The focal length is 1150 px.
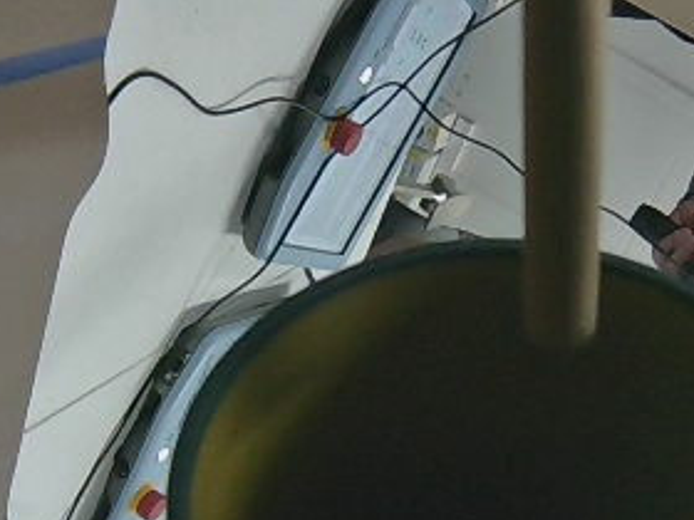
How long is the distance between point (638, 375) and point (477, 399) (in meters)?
0.023

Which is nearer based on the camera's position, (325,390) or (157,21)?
(325,390)

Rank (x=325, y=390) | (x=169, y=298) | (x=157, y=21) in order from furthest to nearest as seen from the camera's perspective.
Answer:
(x=169, y=298), (x=157, y=21), (x=325, y=390)

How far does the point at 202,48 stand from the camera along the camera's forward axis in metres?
0.775

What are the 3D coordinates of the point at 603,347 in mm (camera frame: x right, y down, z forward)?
(33, 11, 147)

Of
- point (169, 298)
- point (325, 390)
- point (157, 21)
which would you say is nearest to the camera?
point (325, 390)

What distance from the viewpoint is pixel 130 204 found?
797 millimetres

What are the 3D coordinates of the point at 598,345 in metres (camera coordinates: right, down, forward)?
(0.032, 0.011, 0.147)

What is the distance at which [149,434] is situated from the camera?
99.1 cm

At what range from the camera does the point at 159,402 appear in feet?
3.261

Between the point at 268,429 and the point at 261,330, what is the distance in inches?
0.61

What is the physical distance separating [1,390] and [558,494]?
0.452m

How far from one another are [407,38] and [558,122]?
2.929ft

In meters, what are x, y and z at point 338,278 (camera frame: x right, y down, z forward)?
(-0.001, 0.002, 0.143)

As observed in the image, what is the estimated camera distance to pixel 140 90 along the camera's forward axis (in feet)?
2.417

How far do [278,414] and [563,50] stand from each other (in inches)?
2.41

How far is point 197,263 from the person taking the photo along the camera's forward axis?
3.083ft

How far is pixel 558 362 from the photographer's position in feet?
0.495

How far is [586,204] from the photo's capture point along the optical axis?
4.68 inches

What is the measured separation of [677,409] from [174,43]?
637 millimetres

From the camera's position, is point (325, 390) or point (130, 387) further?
point (130, 387)

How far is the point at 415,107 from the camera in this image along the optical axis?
3.608 feet
